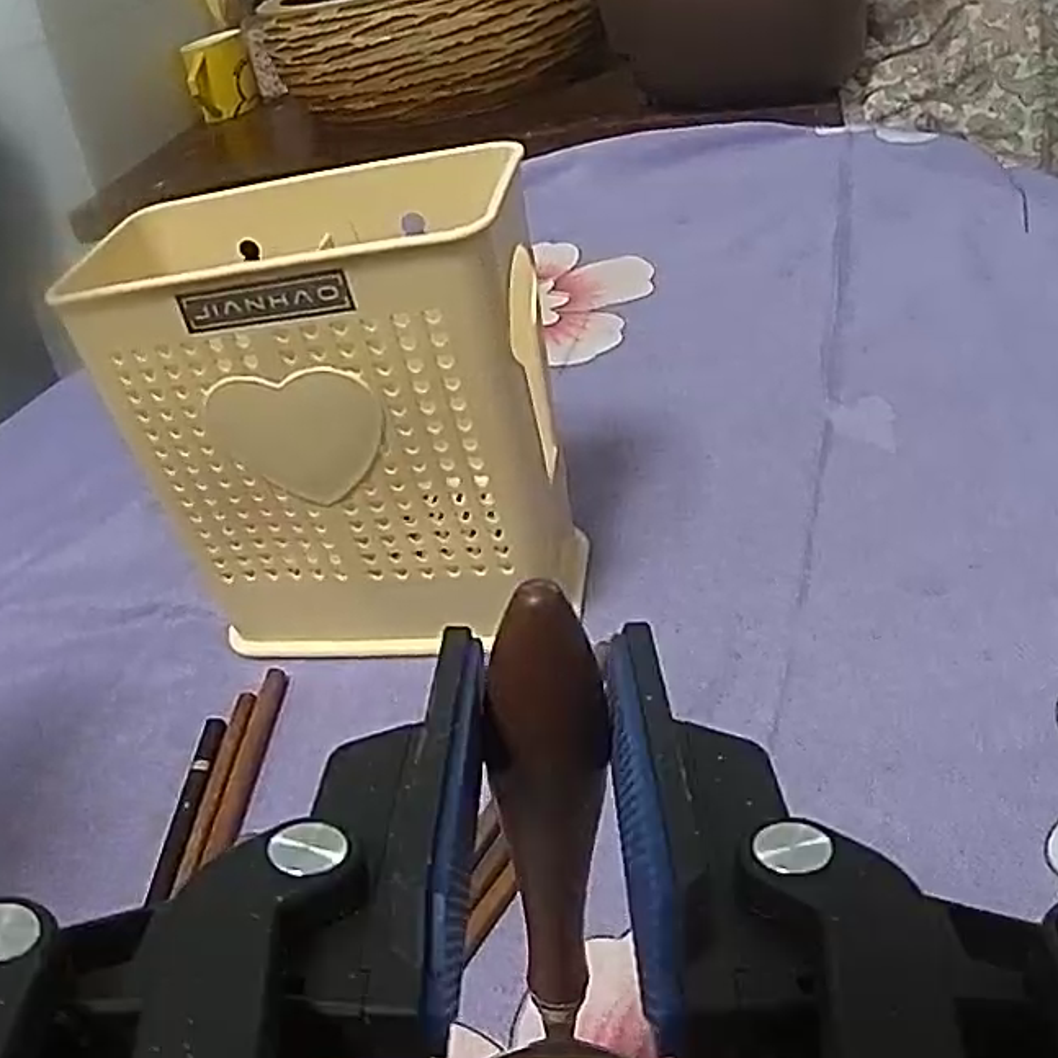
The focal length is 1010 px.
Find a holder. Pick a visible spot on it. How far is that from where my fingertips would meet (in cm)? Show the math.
Where the fingertips would meet: at (552, 678), depth ≈ 12.9 cm
Holder: at (319, 393), depth ≈ 28.2 cm
Ahead = object depth - fingertip depth = 28.2 - 12.9 = 15.3 cm
Right of the fingertips ≈ -6.5 cm
Down from the fingertips ≈ -3.9 cm
Straight-line distance = √(ahead² + right² + down²) = √(15.3² + (-6.5)² + (-3.9)²) = 17.1 cm
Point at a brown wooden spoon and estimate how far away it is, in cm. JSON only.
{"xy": [550, 769], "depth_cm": 11.3}
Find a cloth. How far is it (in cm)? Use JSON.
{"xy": [952, 393], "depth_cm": 40.1}
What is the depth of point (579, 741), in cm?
11.3
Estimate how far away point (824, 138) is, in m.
0.635
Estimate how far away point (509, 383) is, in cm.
27.9
